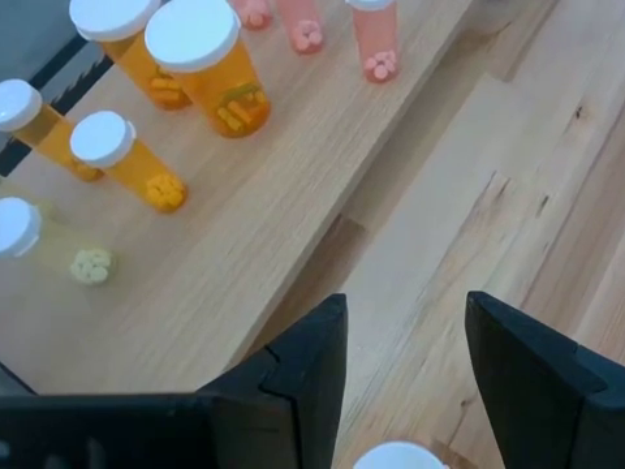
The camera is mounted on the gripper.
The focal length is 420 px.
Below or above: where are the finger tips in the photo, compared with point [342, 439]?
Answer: Above
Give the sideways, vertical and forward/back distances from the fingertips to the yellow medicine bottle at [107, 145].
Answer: 129 mm to the left; 30 mm up; 97 mm forward
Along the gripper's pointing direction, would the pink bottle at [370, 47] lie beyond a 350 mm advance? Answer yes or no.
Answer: No
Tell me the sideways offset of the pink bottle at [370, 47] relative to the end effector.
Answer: 9 mm to the left
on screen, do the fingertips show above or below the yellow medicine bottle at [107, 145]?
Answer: Below
